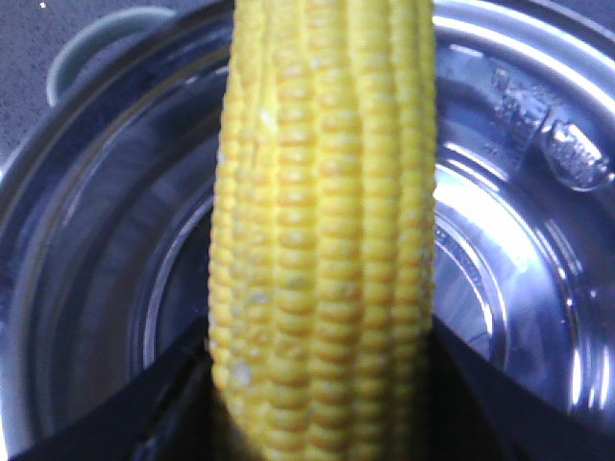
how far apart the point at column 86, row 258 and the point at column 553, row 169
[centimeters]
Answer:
Roughly 17.8 centimeters
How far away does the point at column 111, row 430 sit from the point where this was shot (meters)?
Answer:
Roughly 0.066 meters
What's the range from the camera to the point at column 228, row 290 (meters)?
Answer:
Roughly 0.086 meters
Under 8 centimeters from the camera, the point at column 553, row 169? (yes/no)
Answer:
No
